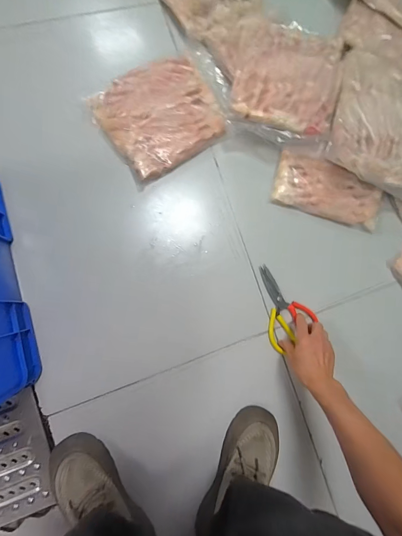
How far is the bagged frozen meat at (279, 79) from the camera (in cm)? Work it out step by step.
Edges: (235, 64), (339, 90)
Actual size ≈ 23.6 cm
Apparent size = √((339 - 235)² + (90 - 64)²) = 107 px
Focal length ≈ 280 px
Distance from the camera = focal length · actual size / apparent size = 280 · 23.6 / 107 = 61.8 cm
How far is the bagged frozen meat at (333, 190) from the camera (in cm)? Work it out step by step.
Edges: (275, 174), (380, 205)
Actual size ≈ 25.3 cm
Apparent size = √((380 - 275)² + (205 - 174)²) = 109 px
Distance from the camera = focal length · actual size / apparent size = 280 · 25.3 / 109 = 65.0 cm
